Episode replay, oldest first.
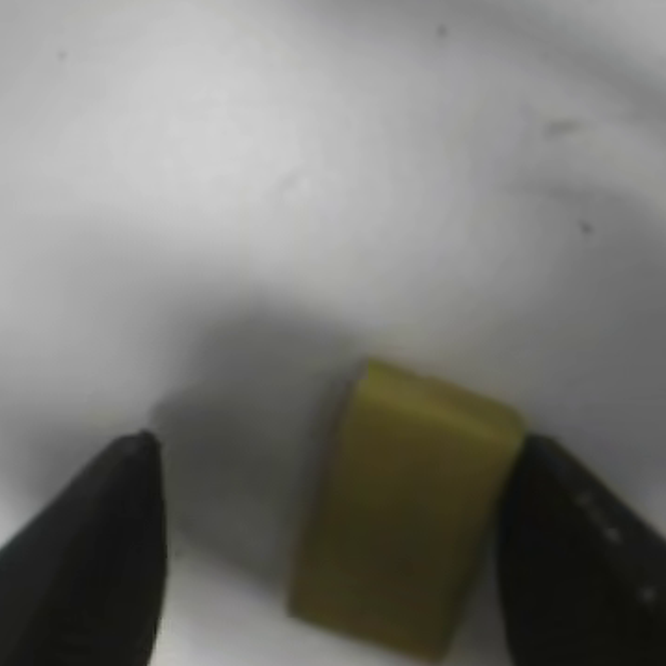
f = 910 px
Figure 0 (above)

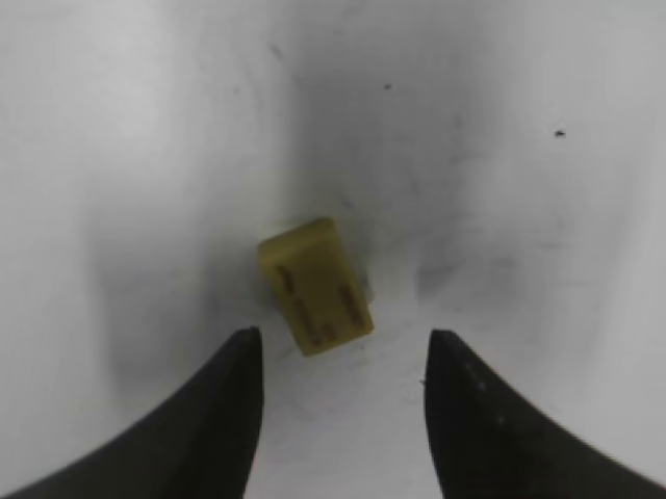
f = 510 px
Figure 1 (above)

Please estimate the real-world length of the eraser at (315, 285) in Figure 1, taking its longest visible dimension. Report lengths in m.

Roughly 0.036 meters

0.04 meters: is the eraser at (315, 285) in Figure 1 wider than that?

No

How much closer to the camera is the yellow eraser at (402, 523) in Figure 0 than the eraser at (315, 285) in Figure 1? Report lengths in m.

0.020 meters

